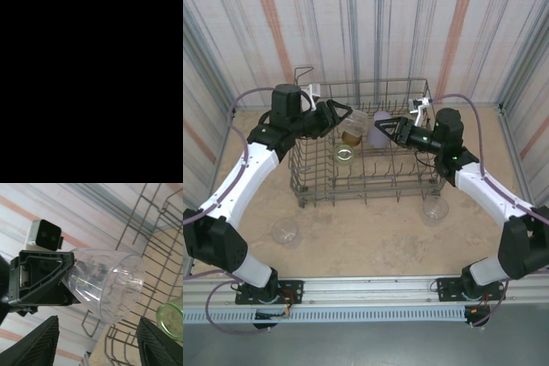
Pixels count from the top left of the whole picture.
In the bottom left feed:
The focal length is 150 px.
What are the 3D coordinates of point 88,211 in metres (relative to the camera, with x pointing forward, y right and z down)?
(0.726, -0.015, -0.306)

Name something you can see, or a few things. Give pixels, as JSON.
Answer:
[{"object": "held clear cup", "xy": [105, 286]}]

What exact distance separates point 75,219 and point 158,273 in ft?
1.481

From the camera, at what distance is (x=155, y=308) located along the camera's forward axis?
1.619 ft

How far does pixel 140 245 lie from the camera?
0.804 metres

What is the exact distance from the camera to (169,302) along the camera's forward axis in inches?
9.58

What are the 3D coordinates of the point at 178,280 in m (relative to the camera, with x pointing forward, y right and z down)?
(0.458, 0.274, 0.020)

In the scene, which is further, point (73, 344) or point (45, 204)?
point (73, 344)

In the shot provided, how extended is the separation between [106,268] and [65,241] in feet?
2.045

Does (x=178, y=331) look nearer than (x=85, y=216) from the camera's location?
Yes

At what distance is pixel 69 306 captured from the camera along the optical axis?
75.4 cm

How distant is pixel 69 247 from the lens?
0.725 meters

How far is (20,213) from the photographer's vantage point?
66.2 cm

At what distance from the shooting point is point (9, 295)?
19.1 cm

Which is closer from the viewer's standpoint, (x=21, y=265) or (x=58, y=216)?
(x=21, y=265)

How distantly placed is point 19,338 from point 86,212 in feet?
2.222

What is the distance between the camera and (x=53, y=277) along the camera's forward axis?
164 mm

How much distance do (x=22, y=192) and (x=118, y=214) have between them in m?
0.448
